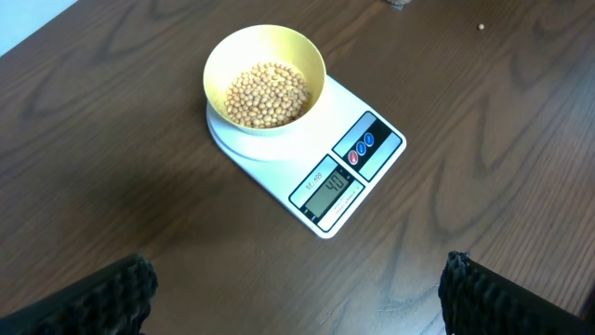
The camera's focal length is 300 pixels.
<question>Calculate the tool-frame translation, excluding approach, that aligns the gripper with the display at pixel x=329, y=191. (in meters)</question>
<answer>0.032 meters right / 0.093 meters down</answer>
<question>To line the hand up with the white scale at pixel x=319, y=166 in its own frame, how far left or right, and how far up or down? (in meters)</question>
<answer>0.022 meters right / 0.071 meters down</answer>
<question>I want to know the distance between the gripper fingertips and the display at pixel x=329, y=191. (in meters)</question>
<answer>about 0.231 meters</answer>
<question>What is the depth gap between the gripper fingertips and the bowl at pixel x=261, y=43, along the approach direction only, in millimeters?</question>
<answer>about 280 millimeters</answer>
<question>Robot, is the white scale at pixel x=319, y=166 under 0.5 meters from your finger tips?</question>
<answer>yes</answer>
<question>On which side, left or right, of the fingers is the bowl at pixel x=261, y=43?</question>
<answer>left</answer>
